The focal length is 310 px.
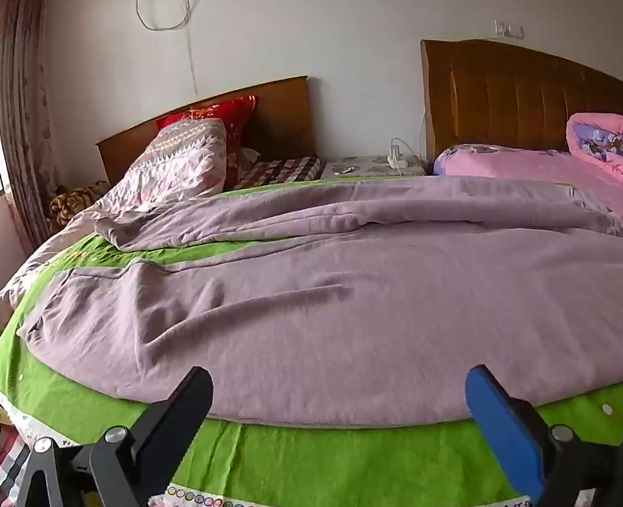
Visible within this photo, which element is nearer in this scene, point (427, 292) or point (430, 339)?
point (430, 339)

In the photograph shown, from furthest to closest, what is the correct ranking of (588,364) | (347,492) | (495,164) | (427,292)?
(495,164) > (427,292) > (588,364) > (347,492)

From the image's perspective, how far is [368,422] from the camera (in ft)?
0.503

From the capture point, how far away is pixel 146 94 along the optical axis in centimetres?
152.2

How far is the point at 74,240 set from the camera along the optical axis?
99.3cm

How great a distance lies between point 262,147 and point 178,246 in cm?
135.8

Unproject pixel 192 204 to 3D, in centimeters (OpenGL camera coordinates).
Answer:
(-22.0, 9.4, -53.7)

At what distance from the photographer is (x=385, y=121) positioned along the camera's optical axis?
153.2 cm

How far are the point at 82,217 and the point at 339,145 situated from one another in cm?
136.6

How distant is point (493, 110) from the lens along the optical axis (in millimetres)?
1267

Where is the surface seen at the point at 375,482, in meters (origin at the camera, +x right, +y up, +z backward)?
(0.031, -0.117, -0.124)

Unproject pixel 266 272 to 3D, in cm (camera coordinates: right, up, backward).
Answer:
(-4.5, -1.8, -29.9)

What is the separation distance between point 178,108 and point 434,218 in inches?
68.92

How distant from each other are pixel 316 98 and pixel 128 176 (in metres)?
1.045

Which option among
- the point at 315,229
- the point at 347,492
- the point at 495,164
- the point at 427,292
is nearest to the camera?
the point at 347,492

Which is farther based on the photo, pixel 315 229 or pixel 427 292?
pixel 315 229

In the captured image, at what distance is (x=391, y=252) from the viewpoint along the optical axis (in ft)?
0.982

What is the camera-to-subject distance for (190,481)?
13.3 cm

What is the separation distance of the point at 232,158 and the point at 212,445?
1.341 metres

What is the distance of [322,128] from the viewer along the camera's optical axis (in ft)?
5.223

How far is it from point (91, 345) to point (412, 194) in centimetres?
46.3

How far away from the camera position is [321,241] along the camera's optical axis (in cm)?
33.8

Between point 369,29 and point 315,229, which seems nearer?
point 315,229
